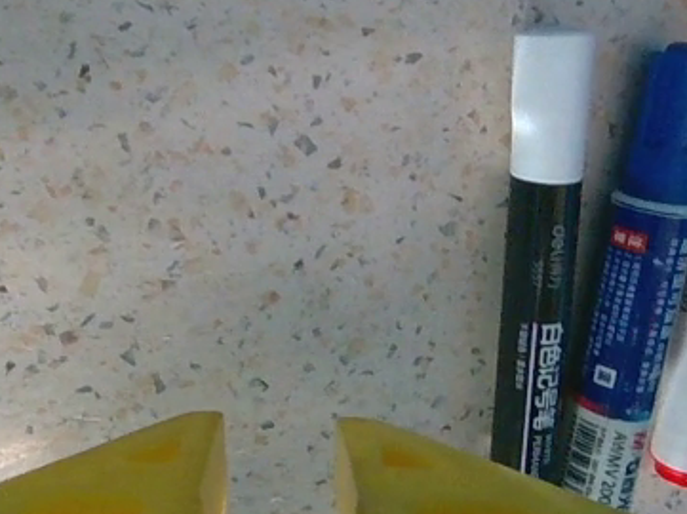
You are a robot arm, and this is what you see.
Determine the displacement, expressed in the gripper frame, that brings the fingertips to the blue cap at [684, 71]. Use meters.
=> right: 0.086, up: 0.023, forward: 0.085
Along the approach vector, what's the offset from the TCP to the white cap at [554, 59]? Use meters.
=> 0.073
The blue marker at [655, 212]: left or right of the hand?
=> right
